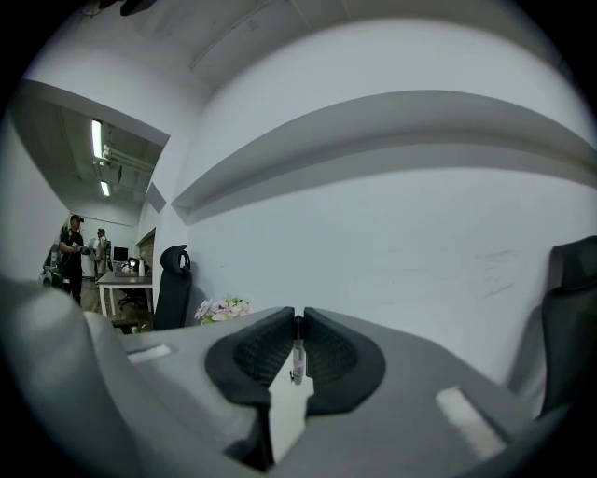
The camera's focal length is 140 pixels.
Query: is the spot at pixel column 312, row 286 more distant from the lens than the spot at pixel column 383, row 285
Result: Yes
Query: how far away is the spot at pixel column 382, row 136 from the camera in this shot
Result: Approximately 14.5 in
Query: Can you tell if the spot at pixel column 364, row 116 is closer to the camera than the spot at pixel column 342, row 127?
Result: Yes
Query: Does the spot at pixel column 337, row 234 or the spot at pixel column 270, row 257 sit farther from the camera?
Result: The spot at pixel column 270, row 257
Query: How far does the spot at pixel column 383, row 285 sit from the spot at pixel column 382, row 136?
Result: Approximately 18.3 in
